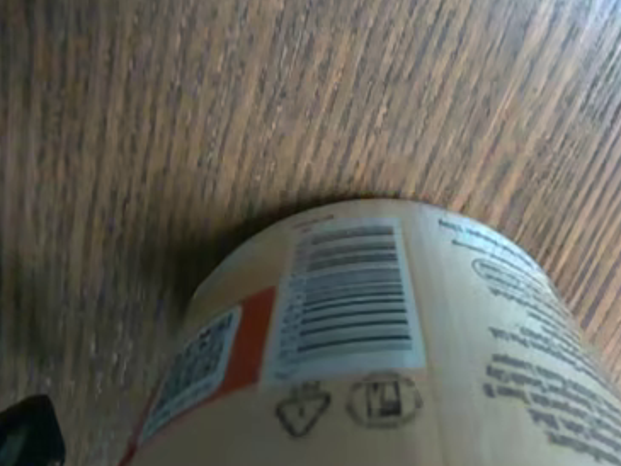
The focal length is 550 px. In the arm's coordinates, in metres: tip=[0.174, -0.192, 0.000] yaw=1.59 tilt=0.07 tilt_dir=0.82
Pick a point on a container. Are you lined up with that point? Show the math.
Container: pixel (385, 397)
Where the gripper would land: (352, 372)
Error right in the picture ≈ 0.002 m
Error up in the picture ≈ 0.038 m, ignoring height (the point only appears below the landing spot because of the viewpoint)
Picture right, in the arm's axes = (cos(yaw), sin(yaw)) = (cos(1.59), sin(1.59)) = (-0.019, 1.000)
Picture up, in the arm's axes = (-sin(yaw), cos(yaw)) = (-1.000, -0.019)
Move = error right × picture right + error up × picture up = 0.002 × (-0.019, 1.000) + 0.038 × (-1.000, -0.019) = (-0.038, 0.001) m
Target = tip + move = (0.174, -0.192) + (-0.038, 0.001) = (0.136, -0.191) m
Length of the move = √((-0.038)² + 0.001²) = 0.038 m
Lined up (within 0.02 m)? 0.038 ≥ 0.02, so no
